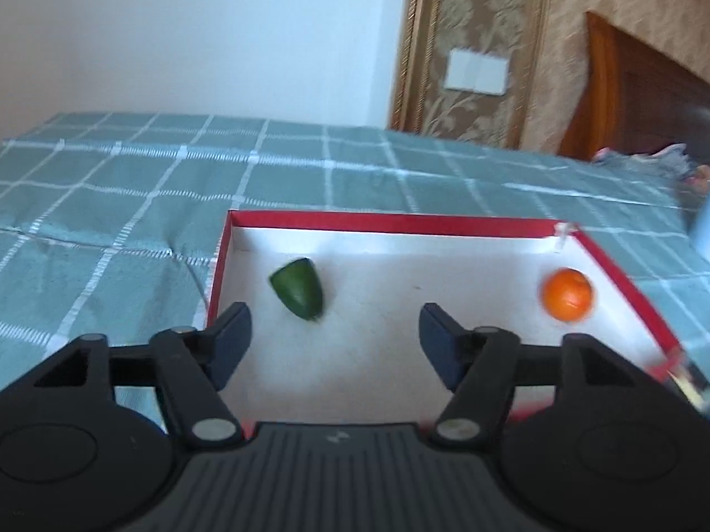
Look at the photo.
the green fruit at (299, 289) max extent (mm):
41
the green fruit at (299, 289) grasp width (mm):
29
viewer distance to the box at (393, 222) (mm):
338
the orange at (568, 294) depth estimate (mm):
275
